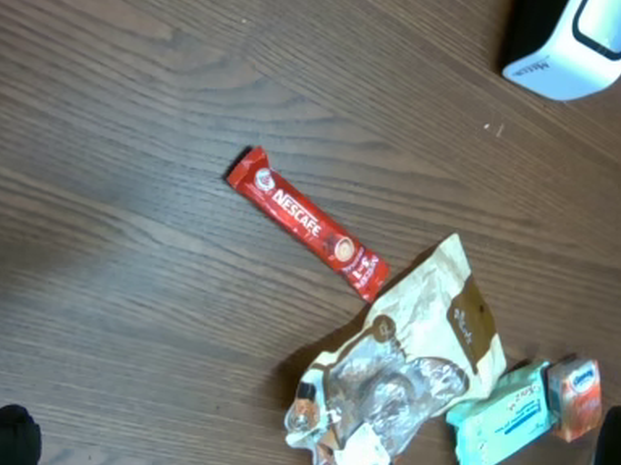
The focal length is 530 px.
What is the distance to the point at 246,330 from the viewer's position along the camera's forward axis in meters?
0.39

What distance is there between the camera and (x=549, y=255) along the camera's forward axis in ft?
1.71

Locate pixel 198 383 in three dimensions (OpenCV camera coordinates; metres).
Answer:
(-0.081, 0.109, 0.376)

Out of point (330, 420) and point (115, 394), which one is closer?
point (115, 394)

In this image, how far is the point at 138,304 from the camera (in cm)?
35.2

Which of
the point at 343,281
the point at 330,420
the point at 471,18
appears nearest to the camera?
the point at 330,420

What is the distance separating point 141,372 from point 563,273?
16.42 inches

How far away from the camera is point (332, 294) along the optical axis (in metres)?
0.42

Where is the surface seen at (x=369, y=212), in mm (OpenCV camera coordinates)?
(47, -16, 425)

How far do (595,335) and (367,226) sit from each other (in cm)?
32.1

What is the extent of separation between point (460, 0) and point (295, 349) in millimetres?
318

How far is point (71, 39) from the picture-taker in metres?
0.32

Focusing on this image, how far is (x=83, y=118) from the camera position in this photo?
1.073 feet

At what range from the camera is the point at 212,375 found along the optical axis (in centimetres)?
38.0

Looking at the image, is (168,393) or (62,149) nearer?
(62,149)

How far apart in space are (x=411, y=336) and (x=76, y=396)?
253 mm

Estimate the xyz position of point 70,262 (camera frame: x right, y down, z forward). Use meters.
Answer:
(-0.152, 0.019, 0.332)

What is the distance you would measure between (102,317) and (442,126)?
30.7cm

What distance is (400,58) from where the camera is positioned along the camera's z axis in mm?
423

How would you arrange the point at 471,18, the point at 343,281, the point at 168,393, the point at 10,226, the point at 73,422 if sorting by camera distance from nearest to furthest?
the point at 10,226 → the point at 73,422 → the point at 168,393 → the point at 343,281 → the point at 471,18

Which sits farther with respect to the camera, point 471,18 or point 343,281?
point 471,18

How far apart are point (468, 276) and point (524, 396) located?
136mm

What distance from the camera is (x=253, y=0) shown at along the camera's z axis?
0.37 meters
